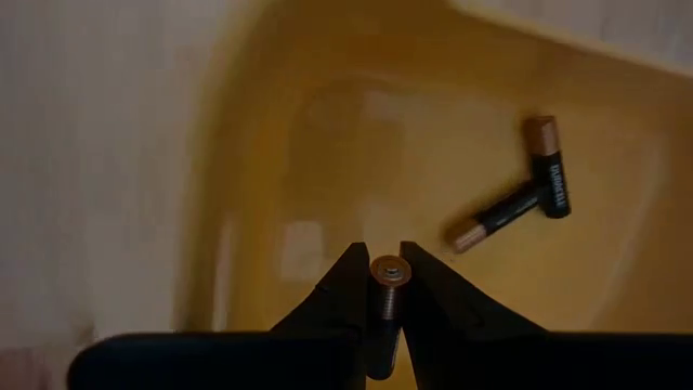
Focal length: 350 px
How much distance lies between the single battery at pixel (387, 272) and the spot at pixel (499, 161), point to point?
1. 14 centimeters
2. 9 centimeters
2.
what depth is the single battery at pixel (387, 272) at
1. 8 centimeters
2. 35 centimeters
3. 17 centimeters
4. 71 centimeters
1.
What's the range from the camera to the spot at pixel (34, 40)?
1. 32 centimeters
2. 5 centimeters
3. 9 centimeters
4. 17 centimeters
3.
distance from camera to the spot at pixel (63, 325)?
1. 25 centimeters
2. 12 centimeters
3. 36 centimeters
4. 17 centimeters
2.
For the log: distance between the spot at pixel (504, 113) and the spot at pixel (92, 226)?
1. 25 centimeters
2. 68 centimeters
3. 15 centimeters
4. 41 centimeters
3.
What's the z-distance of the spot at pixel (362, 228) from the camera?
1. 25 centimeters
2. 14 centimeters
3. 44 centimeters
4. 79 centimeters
2.
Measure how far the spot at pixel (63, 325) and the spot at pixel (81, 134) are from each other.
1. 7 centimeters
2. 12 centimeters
1.
